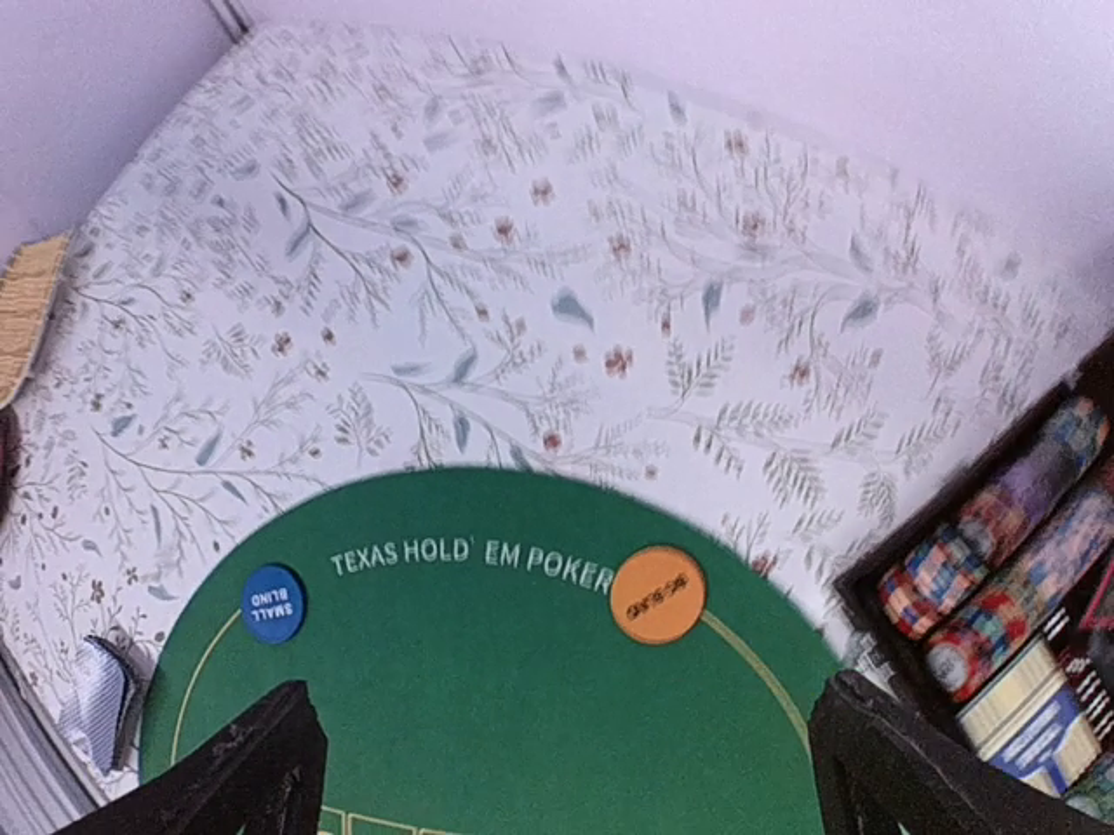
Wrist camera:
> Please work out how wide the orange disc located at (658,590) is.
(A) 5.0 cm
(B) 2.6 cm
A
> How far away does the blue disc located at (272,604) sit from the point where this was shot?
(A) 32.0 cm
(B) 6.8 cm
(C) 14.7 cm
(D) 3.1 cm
A
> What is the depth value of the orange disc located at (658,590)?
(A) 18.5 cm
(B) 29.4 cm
B
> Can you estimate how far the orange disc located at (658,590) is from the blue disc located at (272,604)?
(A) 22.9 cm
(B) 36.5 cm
A
